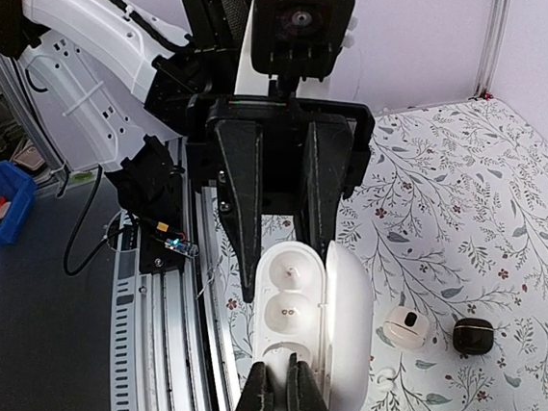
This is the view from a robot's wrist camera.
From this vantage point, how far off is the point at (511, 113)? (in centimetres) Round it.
Roughly 61 cm.
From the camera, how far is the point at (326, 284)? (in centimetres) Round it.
Roughly 11 cm.
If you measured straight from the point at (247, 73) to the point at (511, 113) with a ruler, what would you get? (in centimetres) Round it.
Roughly 74 cm.
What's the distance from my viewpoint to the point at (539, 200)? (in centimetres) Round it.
Roughly 44 cm.
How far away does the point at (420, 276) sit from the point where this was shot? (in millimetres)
Roughly 397 mm.
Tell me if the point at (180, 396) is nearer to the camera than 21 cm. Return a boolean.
False
